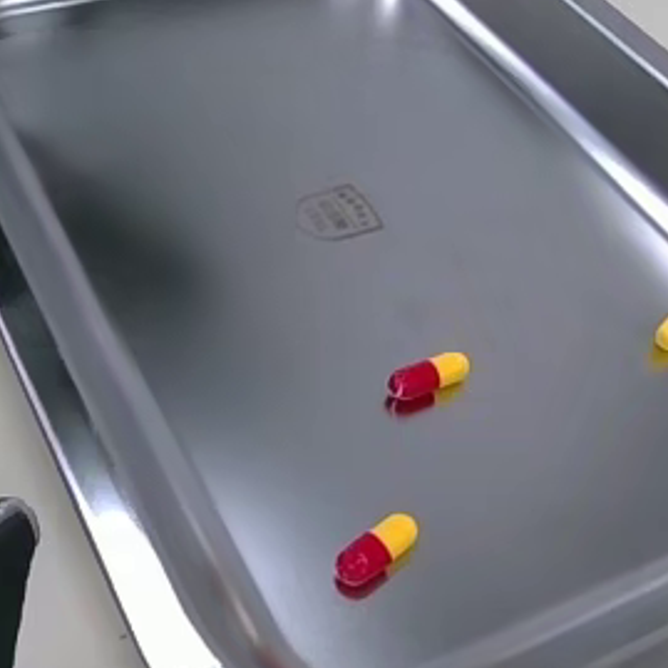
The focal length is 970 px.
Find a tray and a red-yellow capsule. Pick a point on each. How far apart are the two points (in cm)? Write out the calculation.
Tray: pixel (276, 137), depth ≈ 28.2 cm
Red-yellow capsule: pixel (435, 373), depth ≈ 22.5 cm
Offset in the image plane ≈ 8.4 cm
Depth offset = 28.2 − 22.5 = 5.7 cm
Straight-line distance = √(offset in the image plane² + depth offset²) = √(8.4² + 5.7²) = 10.2 cm
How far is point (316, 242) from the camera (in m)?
0.26
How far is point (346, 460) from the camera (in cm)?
21.6
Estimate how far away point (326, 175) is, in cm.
27.3
